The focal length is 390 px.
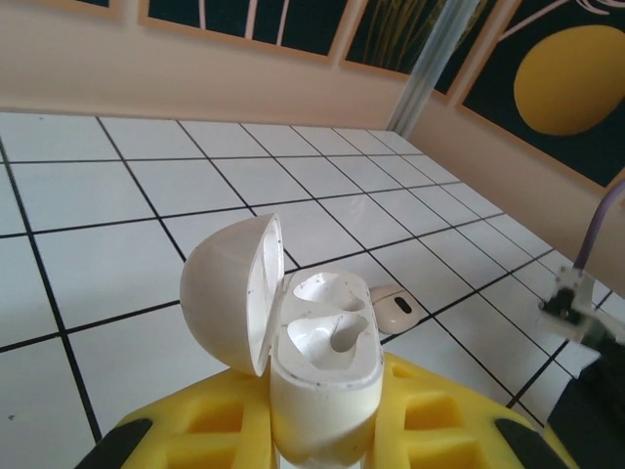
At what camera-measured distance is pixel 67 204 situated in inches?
13.02

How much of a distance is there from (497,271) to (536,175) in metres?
0.309

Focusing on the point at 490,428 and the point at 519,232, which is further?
the point at 519,232

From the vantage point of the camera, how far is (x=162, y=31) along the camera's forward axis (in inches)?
19.08

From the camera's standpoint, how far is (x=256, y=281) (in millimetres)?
68

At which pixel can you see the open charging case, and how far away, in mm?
(327, 381), 61 mm

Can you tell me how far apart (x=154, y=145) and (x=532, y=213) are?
0.664 meters

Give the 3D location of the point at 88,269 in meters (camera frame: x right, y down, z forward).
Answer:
(-0.166, 0.024, 0.287)

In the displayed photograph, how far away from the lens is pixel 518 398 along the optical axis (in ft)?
1.116

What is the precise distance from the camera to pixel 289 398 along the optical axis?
6.3 centimetres

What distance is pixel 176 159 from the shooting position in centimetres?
44.9

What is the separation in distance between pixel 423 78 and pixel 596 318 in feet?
2.240

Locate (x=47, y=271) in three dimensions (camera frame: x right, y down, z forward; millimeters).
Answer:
(-188, 25, 273)

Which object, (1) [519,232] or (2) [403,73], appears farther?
(2) [403,73]

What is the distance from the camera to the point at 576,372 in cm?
39.9

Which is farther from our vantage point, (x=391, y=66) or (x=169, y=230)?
(x=391, y=66)

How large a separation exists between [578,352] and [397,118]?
61.6 centimetres

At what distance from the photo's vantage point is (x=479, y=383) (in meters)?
0.337
